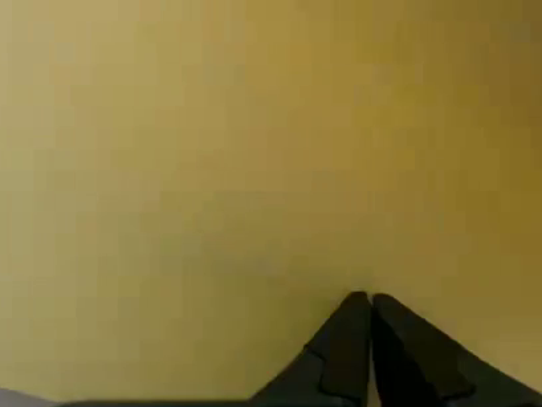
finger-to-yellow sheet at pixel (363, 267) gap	13 mm
